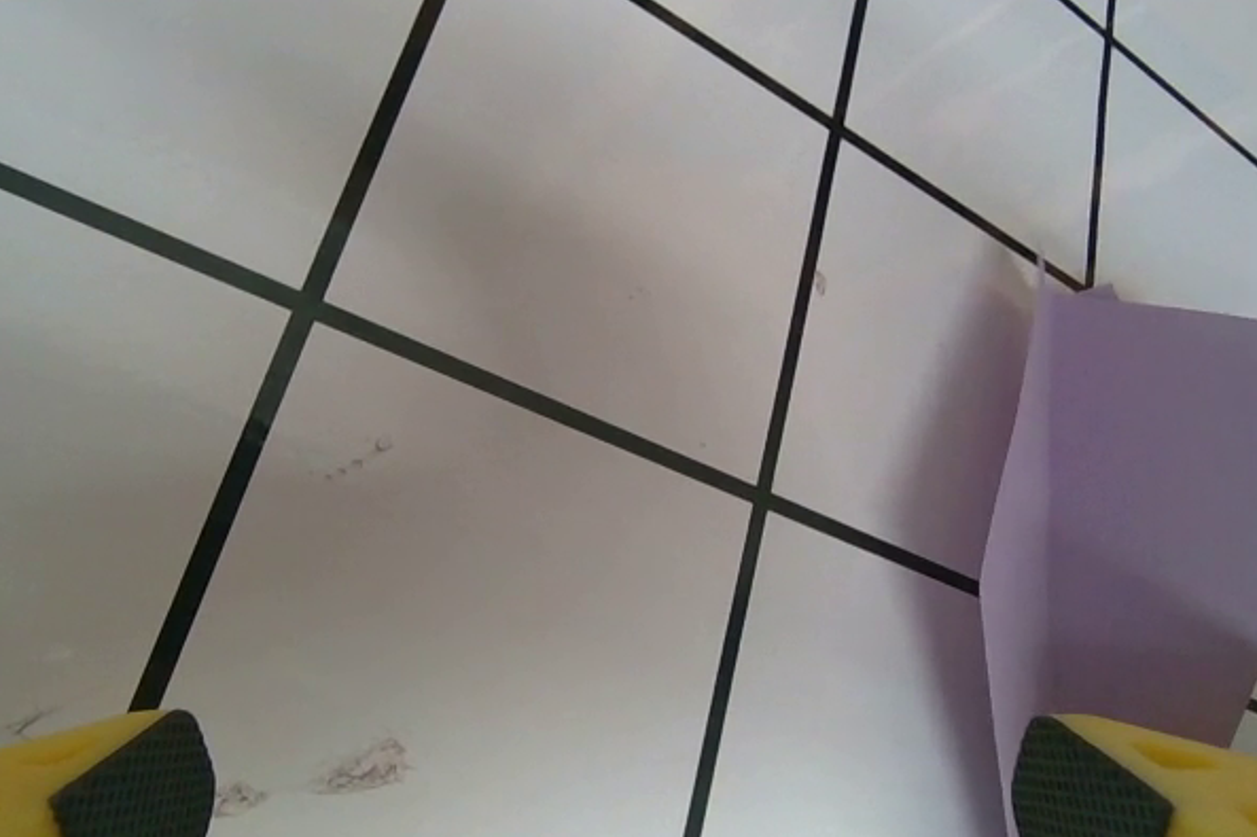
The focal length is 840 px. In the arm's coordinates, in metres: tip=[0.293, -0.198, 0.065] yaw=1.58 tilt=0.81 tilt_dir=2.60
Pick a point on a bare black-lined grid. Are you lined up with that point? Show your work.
Bare black-lined grid: pixel (304, 304)
Spot straight below the gripper: (449, 708)
Error right in the picture: about -0.028 m
Error up in the picture: about 0.068 m
Picture right, in the arm's axes = (cos(yaw), sin(yaw)) = (cos(1.58), sin(1.58)) = (-0.009, 1.000)
Picture up, in the arm's axes = (-sin(yaw), cos(yaw)) = (-1.000, -0.009)
Move = error right * picture right + error up * picture up = -0.028 * (-0.009, 1.000) + 0.068 * (-1.000, -0.009) = (-0.068, -0.029) m
New position = tip + move = (0.293, -0.198) + (-0.068, -0.029) = (0.225, -0.227) m
Distance to move = sqrt((-0.068)^2 + (-0.029)^2) = 0.074 m
Lined up (within 0.02 m)? 0.074 >= 0.02, so no
